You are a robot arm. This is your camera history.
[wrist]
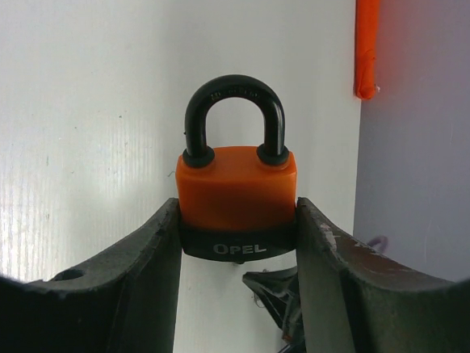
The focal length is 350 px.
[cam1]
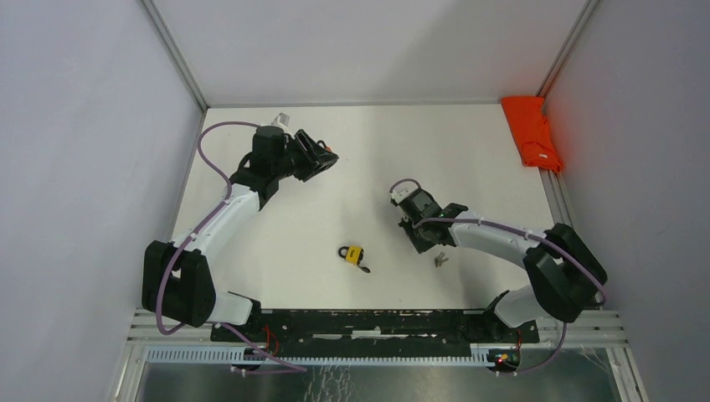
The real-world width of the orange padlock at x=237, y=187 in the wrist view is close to 4.2 cm.
